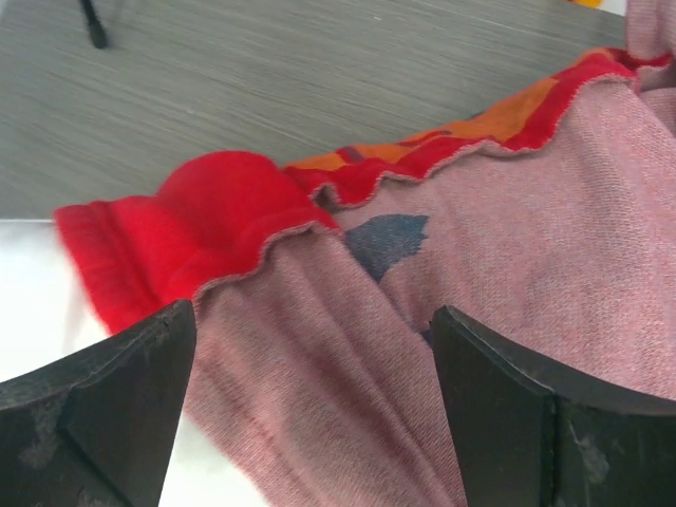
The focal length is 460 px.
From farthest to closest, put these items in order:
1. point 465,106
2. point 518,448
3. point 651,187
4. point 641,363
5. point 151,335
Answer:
point 465,106 → point 651,187 → point 641,363 → point 151,335 → point 518,448

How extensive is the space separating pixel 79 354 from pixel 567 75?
0.267 meters

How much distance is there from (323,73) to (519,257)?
1.051ft

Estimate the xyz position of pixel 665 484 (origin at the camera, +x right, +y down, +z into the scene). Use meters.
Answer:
(0.039, 0.028, 0.055)

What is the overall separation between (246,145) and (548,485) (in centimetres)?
42.6

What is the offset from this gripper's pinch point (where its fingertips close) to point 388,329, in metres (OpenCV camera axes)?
(0.028, 0.010, 0.031)

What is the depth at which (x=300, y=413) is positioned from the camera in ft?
0.514

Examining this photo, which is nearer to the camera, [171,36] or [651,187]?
[651,187]

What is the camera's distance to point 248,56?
0.468 m

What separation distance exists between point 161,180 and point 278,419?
1.216 ft

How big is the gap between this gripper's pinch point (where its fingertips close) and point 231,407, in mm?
46

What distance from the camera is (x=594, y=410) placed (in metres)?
0.064

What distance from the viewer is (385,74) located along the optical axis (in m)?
0.446

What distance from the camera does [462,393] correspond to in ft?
0.391

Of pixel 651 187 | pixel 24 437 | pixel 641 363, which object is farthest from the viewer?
pixel 651 187

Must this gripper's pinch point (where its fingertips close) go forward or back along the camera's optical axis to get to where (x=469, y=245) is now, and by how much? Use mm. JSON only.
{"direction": "forward", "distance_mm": 64}

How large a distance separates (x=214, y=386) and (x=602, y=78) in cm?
24.0

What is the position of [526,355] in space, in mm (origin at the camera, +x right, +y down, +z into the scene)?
(40, 22, 99)

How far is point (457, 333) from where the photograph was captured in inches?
4.87

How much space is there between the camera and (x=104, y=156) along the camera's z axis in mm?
475

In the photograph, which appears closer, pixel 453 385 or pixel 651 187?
pixel 453 385

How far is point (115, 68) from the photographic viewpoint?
48.7 centimetres

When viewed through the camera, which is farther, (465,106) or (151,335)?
(465,106)

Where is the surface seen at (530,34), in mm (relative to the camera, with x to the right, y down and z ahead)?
(180, -205, 433)

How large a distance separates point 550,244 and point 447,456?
105mm

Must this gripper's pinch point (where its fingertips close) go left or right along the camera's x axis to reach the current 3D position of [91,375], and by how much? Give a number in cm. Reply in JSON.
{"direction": "left", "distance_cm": 3.8}

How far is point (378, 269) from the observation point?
207mm
